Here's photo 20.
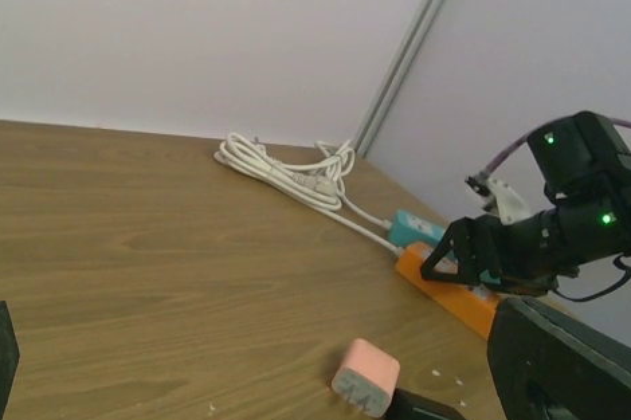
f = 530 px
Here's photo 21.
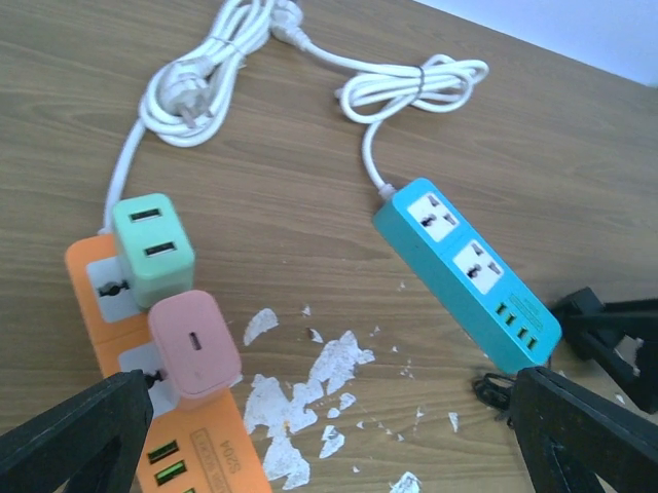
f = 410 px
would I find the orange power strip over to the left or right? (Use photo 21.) left
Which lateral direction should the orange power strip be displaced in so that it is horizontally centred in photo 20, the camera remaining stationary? left
